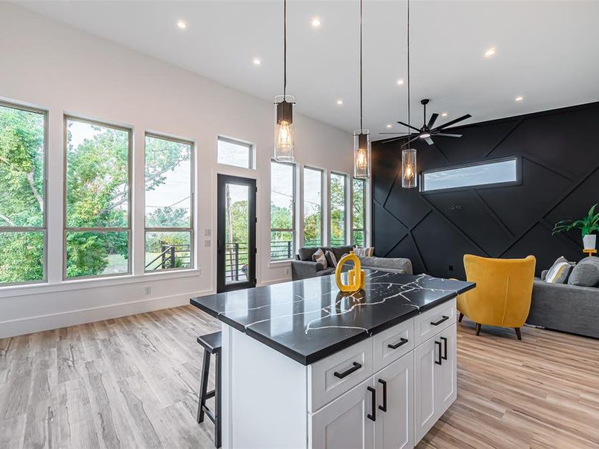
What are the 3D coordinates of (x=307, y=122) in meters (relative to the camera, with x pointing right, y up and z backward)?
(0.17, 2.32, -6.67)

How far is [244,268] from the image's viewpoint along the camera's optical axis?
5.52m

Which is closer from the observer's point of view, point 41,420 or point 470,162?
point 41,420

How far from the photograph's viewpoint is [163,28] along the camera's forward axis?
367 centimetres

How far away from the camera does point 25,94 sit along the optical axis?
3.35 metres

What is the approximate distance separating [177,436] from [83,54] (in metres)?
4.53

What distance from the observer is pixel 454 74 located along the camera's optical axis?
465 centimetres

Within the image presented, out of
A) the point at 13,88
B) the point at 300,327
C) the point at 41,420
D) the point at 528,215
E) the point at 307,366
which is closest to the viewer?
the point at 307,366

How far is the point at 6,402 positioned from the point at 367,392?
2577mm

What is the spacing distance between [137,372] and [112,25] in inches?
160

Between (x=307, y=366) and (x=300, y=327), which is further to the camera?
(x=300, y=327)

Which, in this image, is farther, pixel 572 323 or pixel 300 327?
pixel 572 323

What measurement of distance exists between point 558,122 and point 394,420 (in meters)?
6.98

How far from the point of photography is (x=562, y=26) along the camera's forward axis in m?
3.54

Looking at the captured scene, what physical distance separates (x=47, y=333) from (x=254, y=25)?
14.5 ft

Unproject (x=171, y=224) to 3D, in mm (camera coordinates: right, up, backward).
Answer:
(-2062, 5, -4651)

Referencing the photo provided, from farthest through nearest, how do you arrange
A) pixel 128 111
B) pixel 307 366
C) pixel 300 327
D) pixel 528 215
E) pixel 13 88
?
pixel 528 215 > pixel 128 111 > pixel 13 88 > pixel 300 327 > pixel 307 366

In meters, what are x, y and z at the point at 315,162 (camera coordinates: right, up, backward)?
(0.37, 1.45, -6.90)

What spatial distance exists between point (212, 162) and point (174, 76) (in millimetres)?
1422

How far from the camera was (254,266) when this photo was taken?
5633 mm

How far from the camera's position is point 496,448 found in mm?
1731

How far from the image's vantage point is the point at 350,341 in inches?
43.4

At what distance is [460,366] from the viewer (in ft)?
9.02
